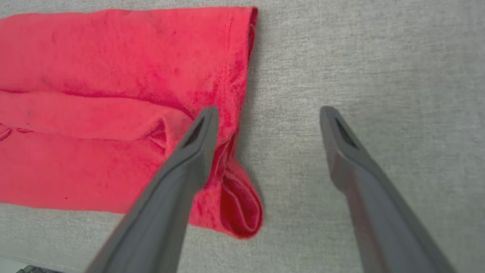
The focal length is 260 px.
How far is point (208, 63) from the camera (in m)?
0.157
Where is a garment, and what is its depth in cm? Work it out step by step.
Pixel: (72, 92)
Opposite edges: (97, 12), (97, 210)
Size in pixels = 210 − 12 = 198 px
True size ≈ 14.2 cm
Depth = focal length × true size / size in pixels = 260 × 14.2 / 198 = 18.6 cm
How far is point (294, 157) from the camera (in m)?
0.155
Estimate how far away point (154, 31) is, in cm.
16.7
